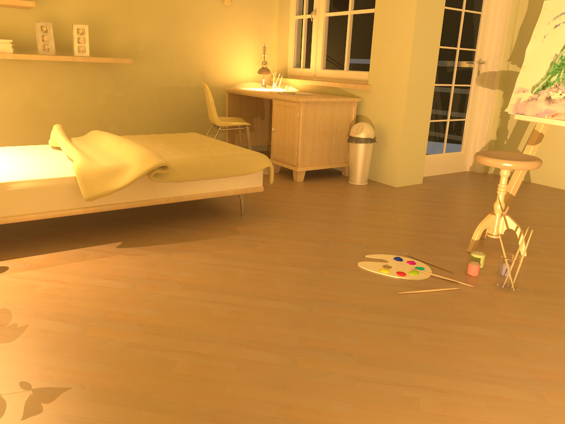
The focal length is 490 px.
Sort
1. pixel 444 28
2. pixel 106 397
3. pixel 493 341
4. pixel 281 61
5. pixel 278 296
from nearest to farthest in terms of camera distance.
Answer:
pixel 106 397, pixel 493 341, pixel 278 296, pixel 444 28, pixel 281 61

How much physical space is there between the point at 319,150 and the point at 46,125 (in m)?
2.47

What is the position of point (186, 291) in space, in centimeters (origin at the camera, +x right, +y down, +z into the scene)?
(-43, 35, 218)

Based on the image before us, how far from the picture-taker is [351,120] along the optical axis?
449cm

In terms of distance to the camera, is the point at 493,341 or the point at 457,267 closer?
the point at 493,341

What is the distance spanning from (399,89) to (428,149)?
0.86 meters

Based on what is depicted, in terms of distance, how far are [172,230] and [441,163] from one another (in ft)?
9.76

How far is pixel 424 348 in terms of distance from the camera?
1.81 meters

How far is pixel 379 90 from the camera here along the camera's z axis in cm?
428

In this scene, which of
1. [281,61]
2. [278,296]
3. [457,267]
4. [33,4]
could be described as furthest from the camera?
[281,61]

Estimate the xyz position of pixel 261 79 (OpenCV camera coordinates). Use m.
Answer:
(-0.23, -1.49, 5.52)

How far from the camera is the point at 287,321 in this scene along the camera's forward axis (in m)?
1.96

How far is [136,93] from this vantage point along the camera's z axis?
4773mm

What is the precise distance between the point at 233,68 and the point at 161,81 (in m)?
0.82

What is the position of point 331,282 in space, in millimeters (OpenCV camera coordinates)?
(235, 335, 2333)

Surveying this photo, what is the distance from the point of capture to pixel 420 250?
2790mm

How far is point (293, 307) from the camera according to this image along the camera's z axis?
2073 millimetres

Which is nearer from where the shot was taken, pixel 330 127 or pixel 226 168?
pixel 226 168

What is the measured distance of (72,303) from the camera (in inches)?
79.9

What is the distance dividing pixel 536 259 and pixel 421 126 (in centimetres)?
182

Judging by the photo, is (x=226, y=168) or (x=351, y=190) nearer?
(x=226, y=168)

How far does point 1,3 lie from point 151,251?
257 cm

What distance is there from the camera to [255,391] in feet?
5.03
